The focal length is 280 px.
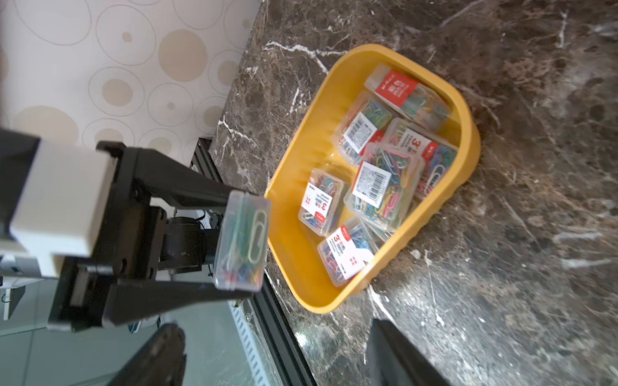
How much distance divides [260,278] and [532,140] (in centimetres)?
22.9

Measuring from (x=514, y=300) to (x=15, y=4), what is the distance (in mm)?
740

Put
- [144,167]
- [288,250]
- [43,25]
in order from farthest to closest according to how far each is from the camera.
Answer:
[43,25], [288,250], [144,167]

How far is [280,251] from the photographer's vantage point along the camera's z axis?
35.1 cm

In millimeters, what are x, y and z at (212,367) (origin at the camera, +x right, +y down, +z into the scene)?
(-209, 344, 584)

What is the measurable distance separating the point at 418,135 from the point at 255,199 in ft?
0.585

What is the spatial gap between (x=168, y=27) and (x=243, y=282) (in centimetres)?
57.6

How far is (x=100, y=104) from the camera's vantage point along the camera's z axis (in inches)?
20.94

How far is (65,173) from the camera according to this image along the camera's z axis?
0.081 metres

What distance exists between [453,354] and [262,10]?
57.2 cm

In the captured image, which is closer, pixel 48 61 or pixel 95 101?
pixel 48 61

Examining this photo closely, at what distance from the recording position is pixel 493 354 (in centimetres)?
24.8

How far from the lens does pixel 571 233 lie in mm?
219

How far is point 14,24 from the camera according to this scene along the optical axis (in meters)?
0.389

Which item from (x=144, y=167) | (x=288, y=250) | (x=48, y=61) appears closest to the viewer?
(x=144, y=167)

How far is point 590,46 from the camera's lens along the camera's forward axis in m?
0.214

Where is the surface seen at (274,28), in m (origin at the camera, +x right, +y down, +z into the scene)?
(-0.066, -0.281, 0.488)

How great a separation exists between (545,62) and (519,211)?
0.108 meters

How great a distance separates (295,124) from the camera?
433 millimetres

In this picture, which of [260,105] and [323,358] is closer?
[323,358]

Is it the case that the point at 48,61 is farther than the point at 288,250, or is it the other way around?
the point at 48,61

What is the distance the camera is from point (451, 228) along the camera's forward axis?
27.3 cm

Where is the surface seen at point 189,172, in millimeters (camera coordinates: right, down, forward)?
(-76, -12, 167)
